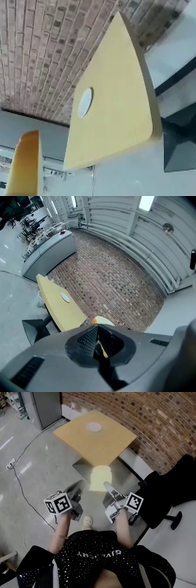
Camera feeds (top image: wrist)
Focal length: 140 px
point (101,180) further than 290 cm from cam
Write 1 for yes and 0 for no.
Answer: 0
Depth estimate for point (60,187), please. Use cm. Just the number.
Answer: 267.9
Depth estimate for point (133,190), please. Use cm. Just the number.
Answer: 123.1
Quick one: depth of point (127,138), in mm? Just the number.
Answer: 390
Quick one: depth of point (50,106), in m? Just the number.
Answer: 1.716
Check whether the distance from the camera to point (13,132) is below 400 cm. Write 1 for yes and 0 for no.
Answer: 1
